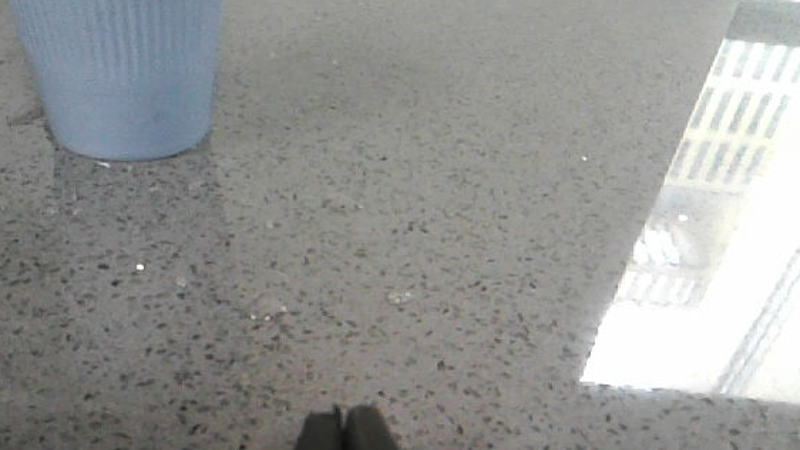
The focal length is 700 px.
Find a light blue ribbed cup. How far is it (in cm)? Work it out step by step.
Pixel: (110, 39)
Edges: (26, 53), (217, 53)
Size in pixels = 217 - 26 = 191 px
Physical size ≈ 6.1 cm
Distance from the camera = focal length × physical size / size in pixels = 700 × 6.1 / 191 = 22.4 cm
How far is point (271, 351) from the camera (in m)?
0.186
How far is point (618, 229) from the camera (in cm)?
25.4
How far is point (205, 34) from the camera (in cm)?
22.8
